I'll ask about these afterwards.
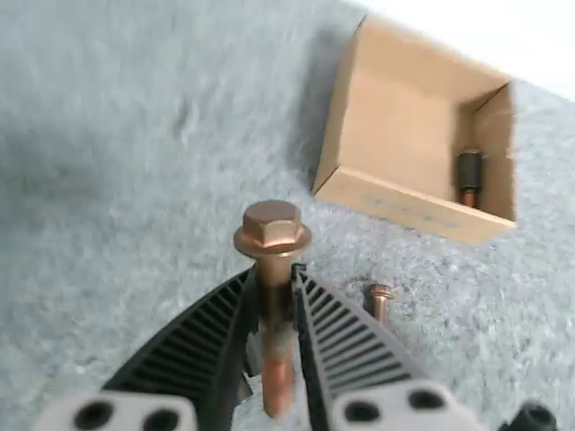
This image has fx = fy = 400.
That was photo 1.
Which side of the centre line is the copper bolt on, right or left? right
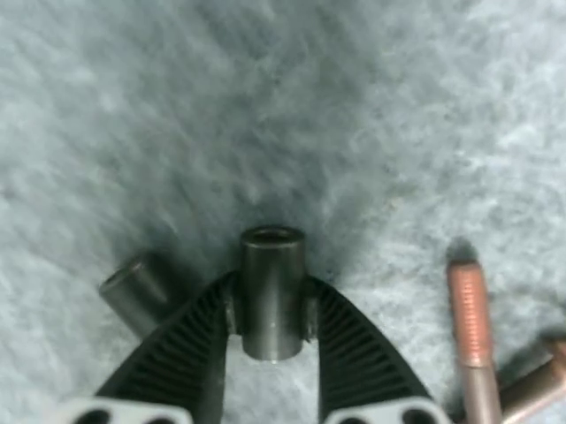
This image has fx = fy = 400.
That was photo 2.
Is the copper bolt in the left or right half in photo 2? right
